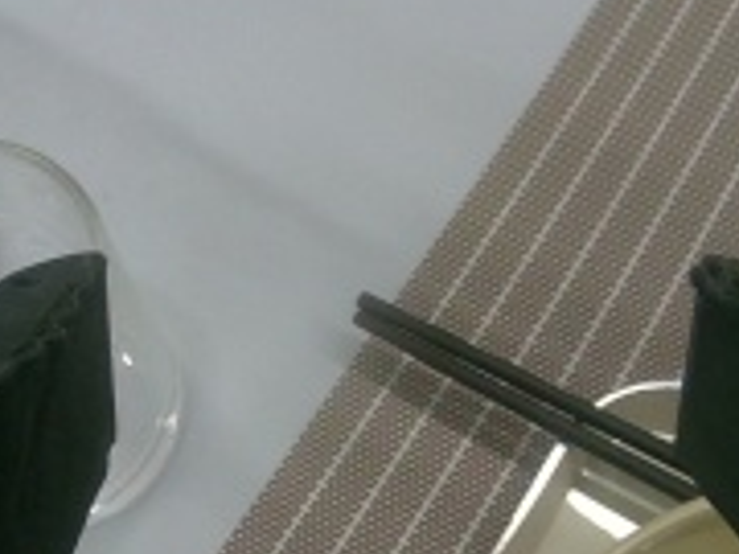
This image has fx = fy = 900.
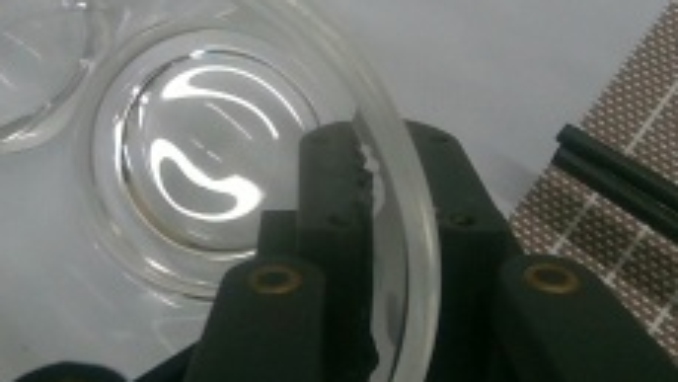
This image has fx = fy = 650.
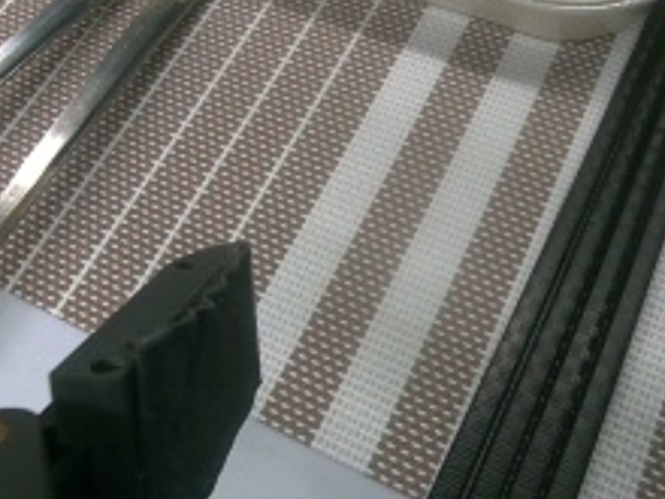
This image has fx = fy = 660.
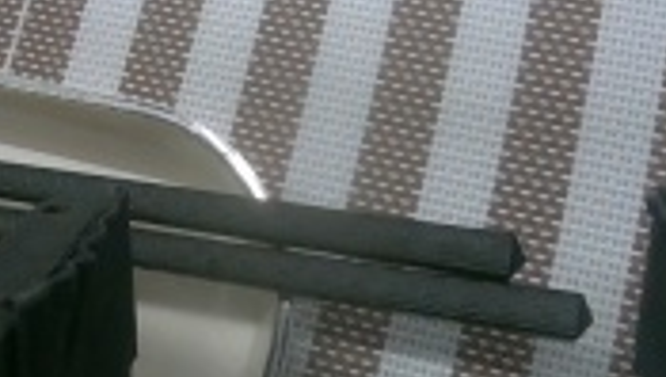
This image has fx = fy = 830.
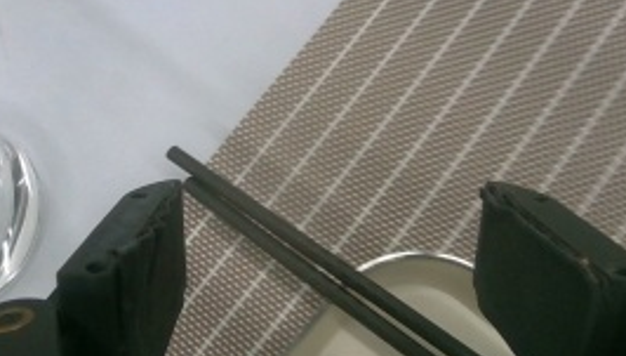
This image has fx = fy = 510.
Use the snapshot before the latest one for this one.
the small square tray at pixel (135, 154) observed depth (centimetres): 13.9
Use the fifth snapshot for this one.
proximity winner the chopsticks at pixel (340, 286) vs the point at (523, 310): point at (523, 310)
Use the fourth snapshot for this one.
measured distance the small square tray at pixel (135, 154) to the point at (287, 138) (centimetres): 2.6
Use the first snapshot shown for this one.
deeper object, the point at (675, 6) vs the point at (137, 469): point at (675, 6)
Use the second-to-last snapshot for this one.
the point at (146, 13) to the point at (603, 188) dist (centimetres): 8.5
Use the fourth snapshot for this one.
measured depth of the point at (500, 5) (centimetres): 14.1
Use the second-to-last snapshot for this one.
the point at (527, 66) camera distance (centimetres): 13.8
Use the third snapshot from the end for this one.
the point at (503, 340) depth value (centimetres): 12.1
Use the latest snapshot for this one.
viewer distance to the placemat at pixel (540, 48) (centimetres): 17.1
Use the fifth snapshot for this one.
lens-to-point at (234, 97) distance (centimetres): 17.3
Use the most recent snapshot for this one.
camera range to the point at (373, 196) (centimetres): 16.4
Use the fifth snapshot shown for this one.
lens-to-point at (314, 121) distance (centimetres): 16.9
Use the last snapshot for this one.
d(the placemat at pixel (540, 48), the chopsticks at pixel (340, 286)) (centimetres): 10.1
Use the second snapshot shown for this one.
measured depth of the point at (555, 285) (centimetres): 7.2
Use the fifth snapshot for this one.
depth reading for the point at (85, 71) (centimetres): 17.7
